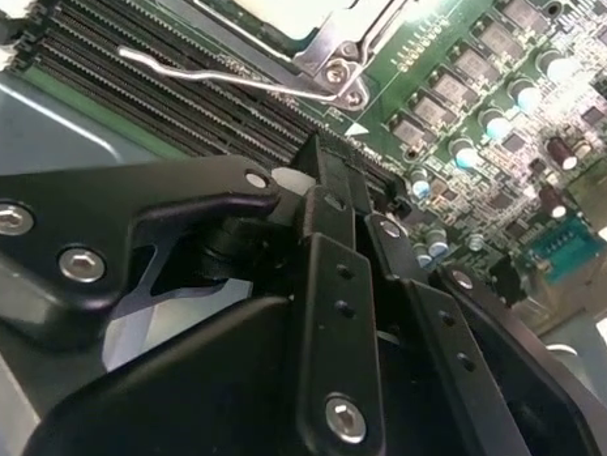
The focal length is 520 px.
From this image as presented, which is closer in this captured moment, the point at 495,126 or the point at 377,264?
the point at 377,264

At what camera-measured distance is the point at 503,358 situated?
0.350ft

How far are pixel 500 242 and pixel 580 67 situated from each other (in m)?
0.079

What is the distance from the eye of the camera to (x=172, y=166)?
0.337 ft

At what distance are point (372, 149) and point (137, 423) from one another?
151mm

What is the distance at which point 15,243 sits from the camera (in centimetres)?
6.9

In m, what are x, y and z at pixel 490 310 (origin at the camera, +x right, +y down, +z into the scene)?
(0.041, 0.018, 0.116)

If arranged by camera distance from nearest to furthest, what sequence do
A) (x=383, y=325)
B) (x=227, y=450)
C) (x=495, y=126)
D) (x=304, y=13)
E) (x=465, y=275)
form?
(x=227, y=450)
(x=383, y=325)
(x=465, y=275)
(x=304, y=13)
(x=495, y=126)

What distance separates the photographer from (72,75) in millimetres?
175

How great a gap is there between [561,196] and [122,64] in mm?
174

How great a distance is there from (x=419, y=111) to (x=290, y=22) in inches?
2.12

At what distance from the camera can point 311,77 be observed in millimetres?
172

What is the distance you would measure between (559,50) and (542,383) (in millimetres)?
119

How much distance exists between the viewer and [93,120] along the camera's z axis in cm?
18.8

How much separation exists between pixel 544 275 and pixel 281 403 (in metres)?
0.186

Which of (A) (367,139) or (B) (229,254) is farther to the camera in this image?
(A) (367,139)

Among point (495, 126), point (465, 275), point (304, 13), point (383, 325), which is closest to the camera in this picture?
point (383, 325)

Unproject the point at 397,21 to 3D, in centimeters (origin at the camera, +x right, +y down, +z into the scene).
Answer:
(3.0, -6.5, 15.9)

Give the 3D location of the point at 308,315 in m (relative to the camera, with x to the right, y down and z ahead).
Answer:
(0.001, 0.013, 0.081)

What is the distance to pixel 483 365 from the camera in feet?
0.298

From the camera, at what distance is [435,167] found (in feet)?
0.656

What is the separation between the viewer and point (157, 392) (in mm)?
65

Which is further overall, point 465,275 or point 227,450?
point 465,275
